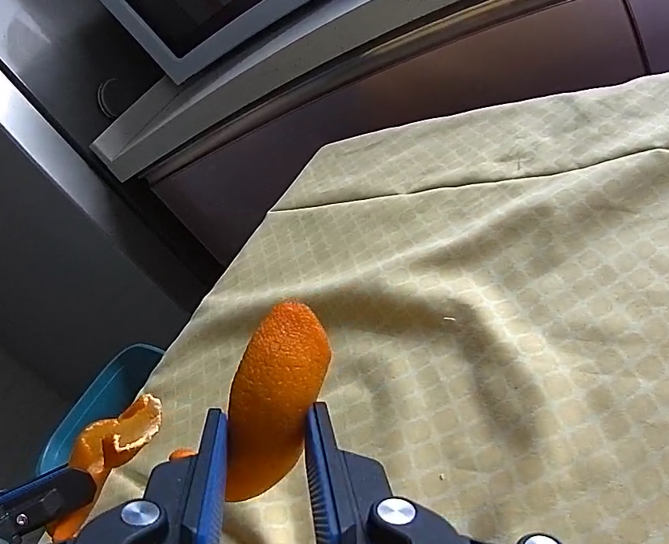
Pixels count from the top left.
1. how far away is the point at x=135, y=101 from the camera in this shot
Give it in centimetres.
about 76.7 centimetres
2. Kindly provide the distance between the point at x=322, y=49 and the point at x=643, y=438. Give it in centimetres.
about 48.8 centimetres
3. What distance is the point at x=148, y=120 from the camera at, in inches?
about 30.6 inches
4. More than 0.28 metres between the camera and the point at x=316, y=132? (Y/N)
Y
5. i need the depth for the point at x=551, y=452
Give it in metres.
about 0.145 metres
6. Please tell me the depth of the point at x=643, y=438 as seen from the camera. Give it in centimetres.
about 13.0 centimetres
